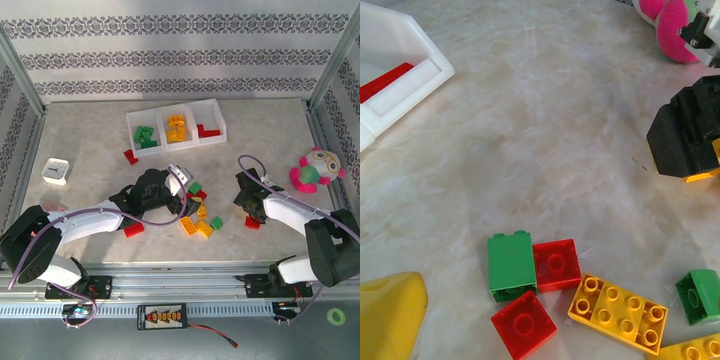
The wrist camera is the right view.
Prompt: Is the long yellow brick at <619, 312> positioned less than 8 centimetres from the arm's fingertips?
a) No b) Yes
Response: a

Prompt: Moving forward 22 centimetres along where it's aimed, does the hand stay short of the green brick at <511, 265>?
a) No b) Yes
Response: a

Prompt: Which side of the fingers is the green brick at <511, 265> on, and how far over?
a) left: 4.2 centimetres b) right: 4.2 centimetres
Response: a

